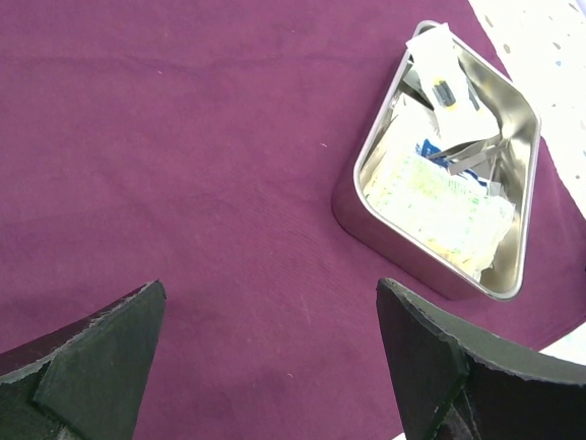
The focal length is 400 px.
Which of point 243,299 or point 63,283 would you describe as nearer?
point 63,283

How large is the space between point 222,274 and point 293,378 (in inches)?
3.05

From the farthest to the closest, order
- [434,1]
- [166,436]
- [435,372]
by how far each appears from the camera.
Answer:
[434,1] → [166,436] → [435,372]

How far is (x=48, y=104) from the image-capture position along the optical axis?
24.2 cm

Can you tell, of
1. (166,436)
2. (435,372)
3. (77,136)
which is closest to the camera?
(435,372)

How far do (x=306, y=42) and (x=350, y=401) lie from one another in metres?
0.297

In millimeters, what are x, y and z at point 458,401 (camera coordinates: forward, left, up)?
(80, -34, -37)

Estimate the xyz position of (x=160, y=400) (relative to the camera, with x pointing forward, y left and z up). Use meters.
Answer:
(0.211, 0.071, -0.097)

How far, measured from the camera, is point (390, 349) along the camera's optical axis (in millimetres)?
130

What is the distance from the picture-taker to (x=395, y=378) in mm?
124

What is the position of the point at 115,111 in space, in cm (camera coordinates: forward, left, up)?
(25.8, 11.7, 7.1)

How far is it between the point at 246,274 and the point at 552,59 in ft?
1.861

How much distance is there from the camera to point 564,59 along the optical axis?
1.884 ft

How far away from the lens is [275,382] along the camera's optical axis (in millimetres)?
239

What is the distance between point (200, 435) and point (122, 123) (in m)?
0.195

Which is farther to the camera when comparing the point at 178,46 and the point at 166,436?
the point at 178,46

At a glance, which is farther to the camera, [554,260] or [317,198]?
[554,260]

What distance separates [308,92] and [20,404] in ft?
1.007

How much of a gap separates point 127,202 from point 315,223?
0.129 m

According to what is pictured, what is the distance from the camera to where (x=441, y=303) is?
0.314m

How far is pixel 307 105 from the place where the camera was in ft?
1.079

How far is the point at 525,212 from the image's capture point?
0.327 metres

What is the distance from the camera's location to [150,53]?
0.285 m
